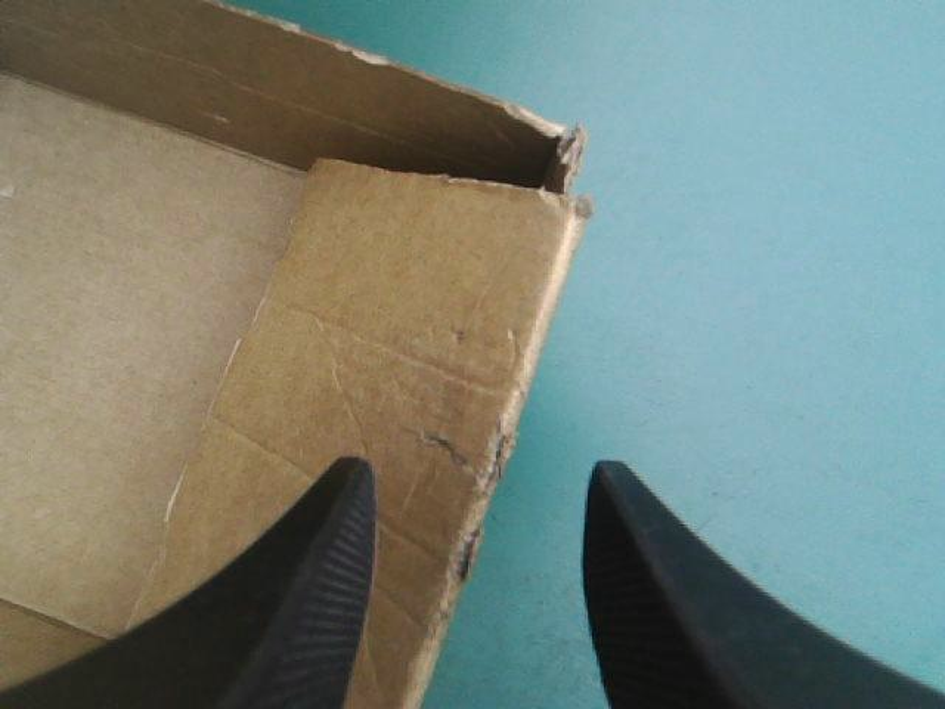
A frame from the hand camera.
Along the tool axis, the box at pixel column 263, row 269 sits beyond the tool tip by 13.8 centimeters.
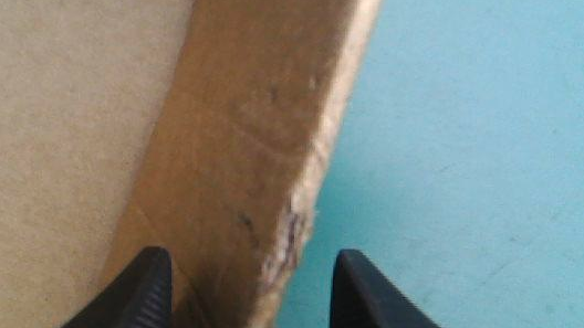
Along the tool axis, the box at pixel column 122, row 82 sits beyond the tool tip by 7.6 centimeters.
